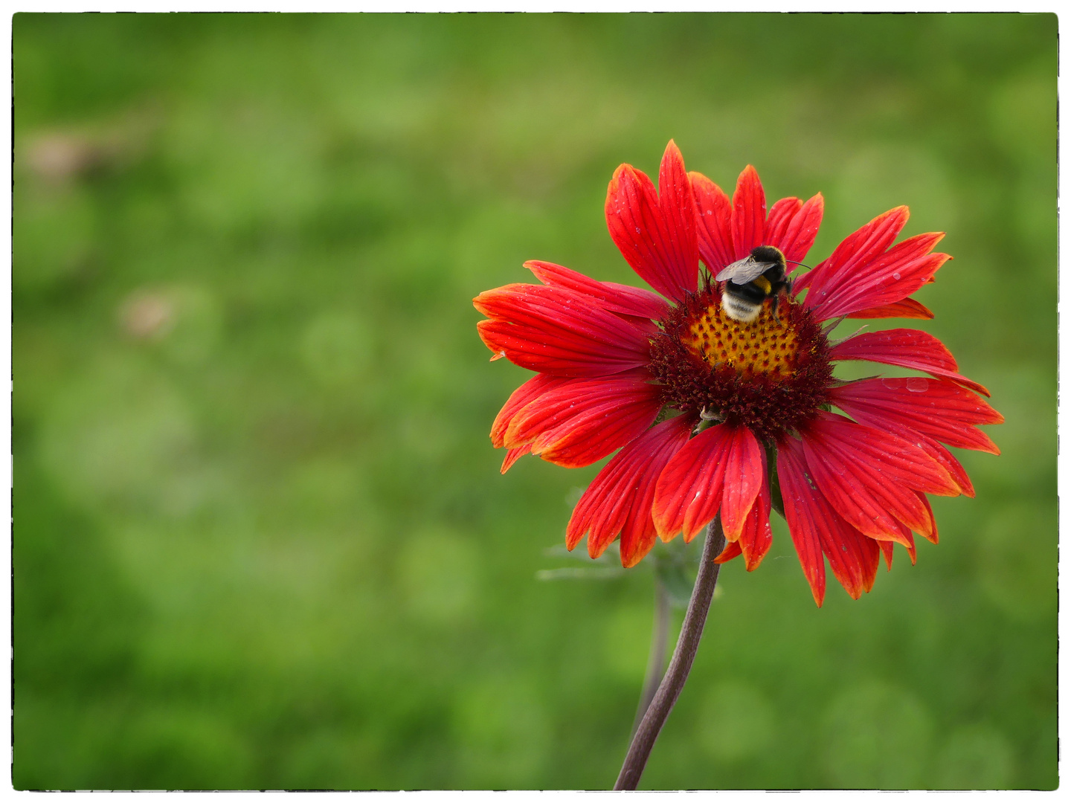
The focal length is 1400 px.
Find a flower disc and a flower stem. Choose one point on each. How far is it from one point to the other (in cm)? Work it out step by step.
Flower disc: pixel (744, 364), depth ≈ 20.1 cm
Flower stem: pixel (676, 662), depth ≈ 18.5 cm
Difference across the image ≈ 4.1 cm
Depth difference = 20.1 - 18.5 = 1.6 cm
Distance = √(difference across the image² + depth difference²) = √(4.1² + 1.6²) = 4.4 cm
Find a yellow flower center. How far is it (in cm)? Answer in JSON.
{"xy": [747, 340], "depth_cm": 20.3}
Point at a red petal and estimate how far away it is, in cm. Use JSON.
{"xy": [558, 332], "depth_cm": 19.7}
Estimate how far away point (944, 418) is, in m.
0.20
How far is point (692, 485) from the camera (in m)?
0.19
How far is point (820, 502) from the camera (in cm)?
19.2
